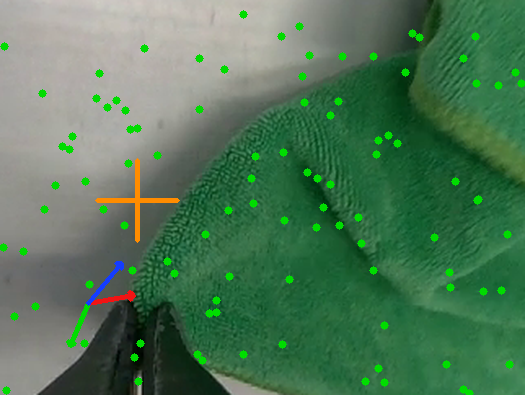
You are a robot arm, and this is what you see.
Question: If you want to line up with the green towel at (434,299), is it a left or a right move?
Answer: right

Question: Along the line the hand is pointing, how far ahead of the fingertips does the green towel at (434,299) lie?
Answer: about 0.8 inches

